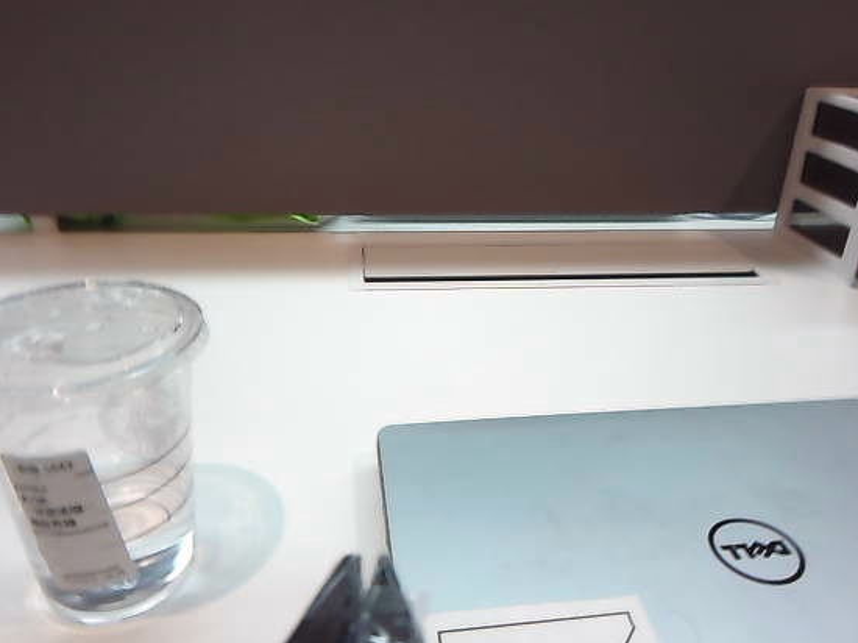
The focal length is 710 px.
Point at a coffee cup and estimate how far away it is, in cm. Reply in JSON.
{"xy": [72, 447], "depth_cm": 24.9}
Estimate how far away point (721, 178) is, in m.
0.752
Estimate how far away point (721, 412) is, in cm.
41.4
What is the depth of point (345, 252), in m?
0.691
